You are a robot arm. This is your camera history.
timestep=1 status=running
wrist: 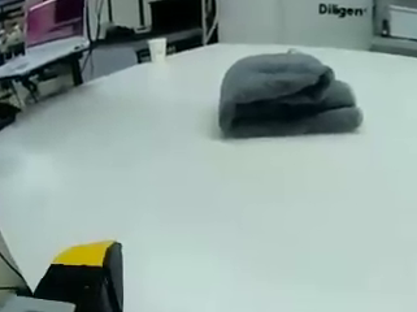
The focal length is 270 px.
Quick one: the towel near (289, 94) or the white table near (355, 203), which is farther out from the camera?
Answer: The towel.
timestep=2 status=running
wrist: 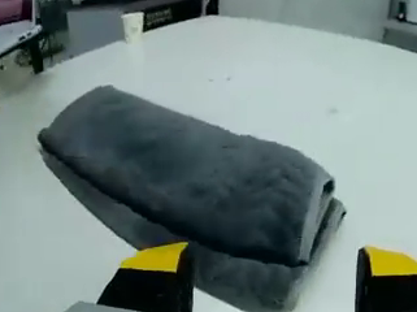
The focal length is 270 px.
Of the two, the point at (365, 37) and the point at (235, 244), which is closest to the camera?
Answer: The point at (235, 244).
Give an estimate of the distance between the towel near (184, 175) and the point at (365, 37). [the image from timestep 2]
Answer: ~2527mm.
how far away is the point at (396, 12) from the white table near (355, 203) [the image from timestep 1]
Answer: ~2256mm.
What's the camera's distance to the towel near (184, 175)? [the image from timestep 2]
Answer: ~246mm.
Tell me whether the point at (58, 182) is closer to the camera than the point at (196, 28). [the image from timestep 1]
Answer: Yes.
